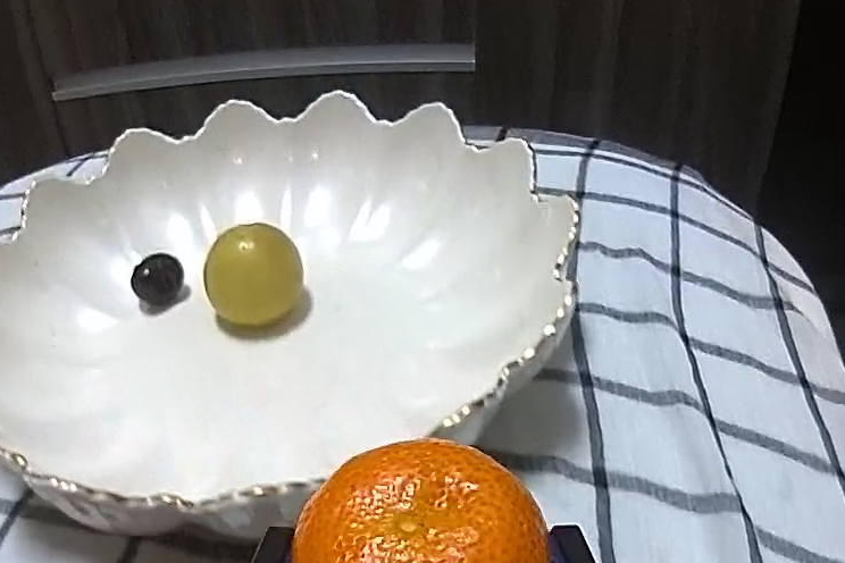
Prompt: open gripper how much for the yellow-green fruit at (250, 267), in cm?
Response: ~4.5 cm

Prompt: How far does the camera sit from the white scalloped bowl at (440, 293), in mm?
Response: ~330 mm

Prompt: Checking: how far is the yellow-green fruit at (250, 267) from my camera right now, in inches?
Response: ~11.9 in

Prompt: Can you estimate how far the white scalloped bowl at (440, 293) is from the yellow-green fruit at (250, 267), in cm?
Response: ~8.9 cm

